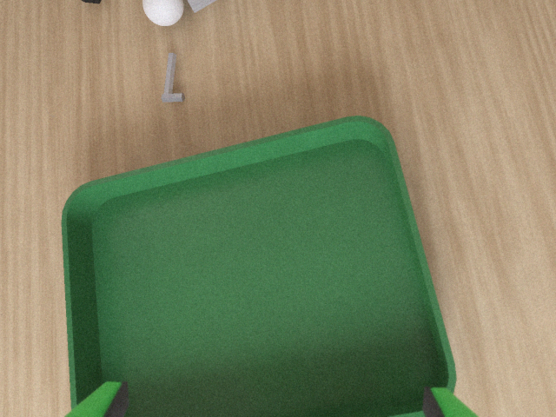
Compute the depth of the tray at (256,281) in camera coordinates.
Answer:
I'd estimate 24.4cm.
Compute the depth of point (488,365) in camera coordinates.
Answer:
I'd estimate 21.6cm.
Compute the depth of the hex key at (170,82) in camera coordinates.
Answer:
I'd estimate 28.3cm.
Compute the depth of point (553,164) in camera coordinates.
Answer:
I'd estimate 23.2cm.
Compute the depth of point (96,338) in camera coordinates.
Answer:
I'd estimate 25.1cm.
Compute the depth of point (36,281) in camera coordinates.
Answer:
I'd estimate 27.2cm.
